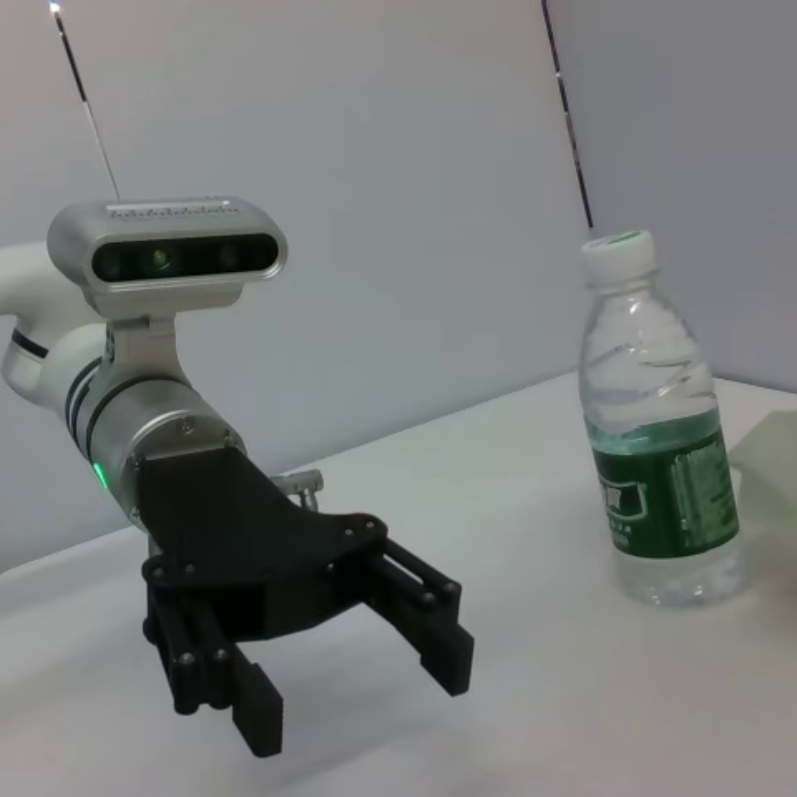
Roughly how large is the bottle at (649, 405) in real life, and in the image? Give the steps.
True size ≈ 17.7 cm
Opposite edges: (619, 236), (686, 605)
Size in pixels = sqrt((686 - 619)^2 + (605 - 236)^2) = 375 px
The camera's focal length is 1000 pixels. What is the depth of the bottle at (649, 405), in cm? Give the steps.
Depth = focal length * true size / size in pixels = 1000 * 17.7 / 375 = 47.2 cm
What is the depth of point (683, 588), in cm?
47.8
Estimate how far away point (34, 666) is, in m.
0.627
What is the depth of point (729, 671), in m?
0.425
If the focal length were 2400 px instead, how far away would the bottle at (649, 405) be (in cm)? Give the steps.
Depth = focal length * true size / size in pixels = 2400 * 17.7 / 375 = 113.3 cm
